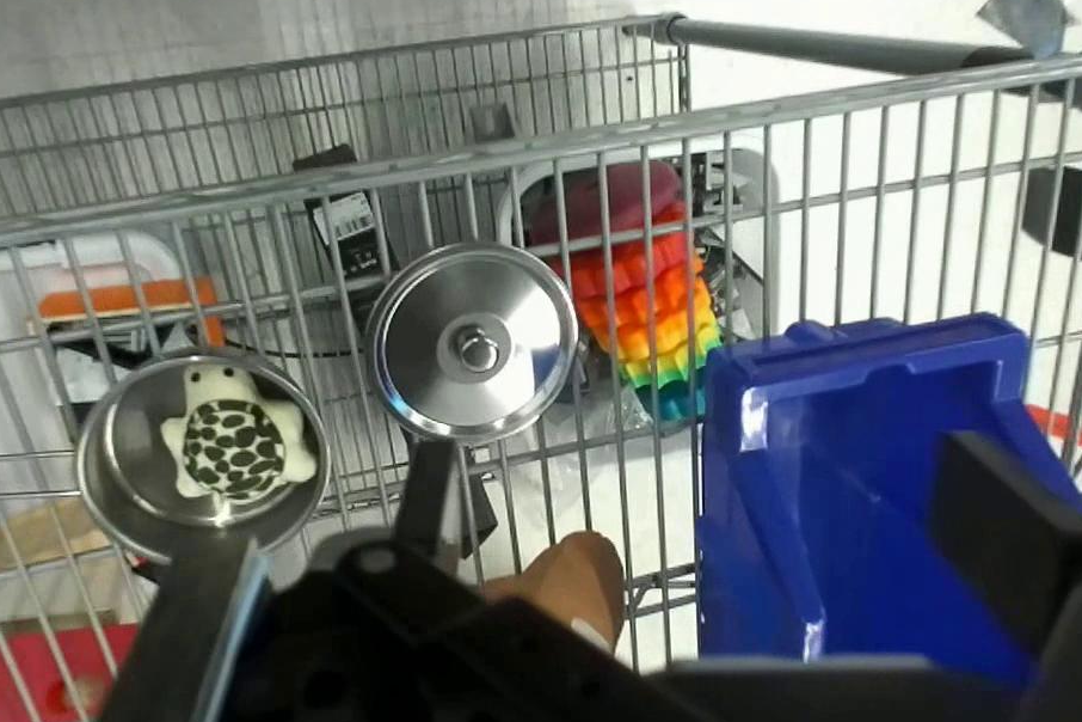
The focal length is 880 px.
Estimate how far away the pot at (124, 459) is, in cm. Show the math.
True size ≈ 10.1 cm
Edge pixels: (76, 468), (324, 436)
Size in pixels = √((324 − 76)² + (468 − 436)²) = 250 px
Distance = focal length × true size ÷ size in pixels = 880 × 10.1 ÷ 250 = 35.6 cm
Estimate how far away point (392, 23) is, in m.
0.94
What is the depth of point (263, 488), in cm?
37.1
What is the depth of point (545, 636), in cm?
9.4
